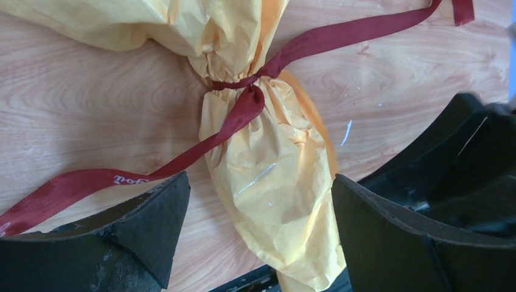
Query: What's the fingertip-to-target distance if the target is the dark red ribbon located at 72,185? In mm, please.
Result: about 118 mm
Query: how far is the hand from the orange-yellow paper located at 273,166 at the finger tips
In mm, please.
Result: about 29 mm
